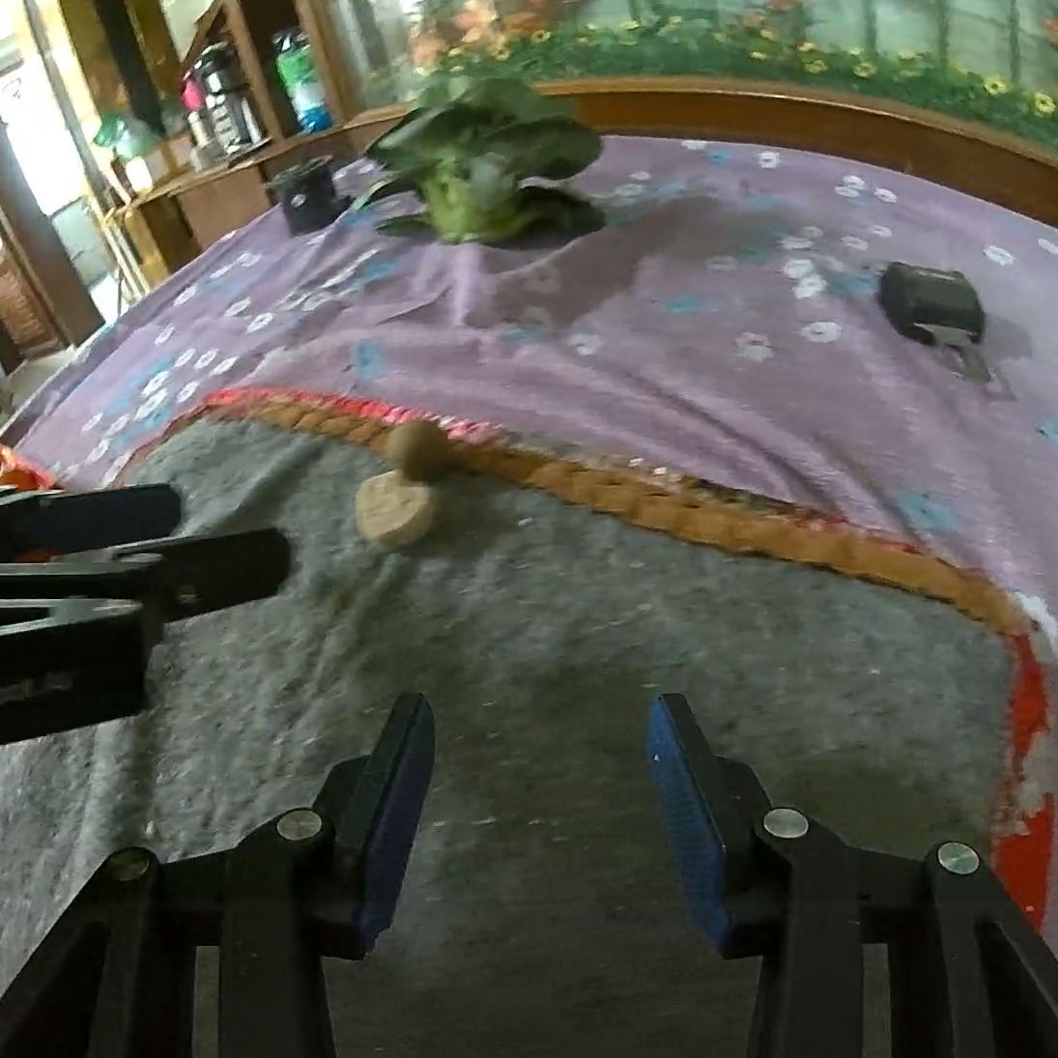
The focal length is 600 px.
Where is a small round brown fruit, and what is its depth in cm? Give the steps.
Position in the image: (415, 446)
Endpoints: (385, 450), (451, 450)
Apparent size = 451 - 385 = 66 px
Physical size ≈ 2.3 cm
Depth = focal length * physical size / apparent size = 600 * 2.3 / 66 = 20.9 cm
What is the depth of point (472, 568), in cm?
18.4
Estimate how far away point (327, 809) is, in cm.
8.2
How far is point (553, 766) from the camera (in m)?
0.14
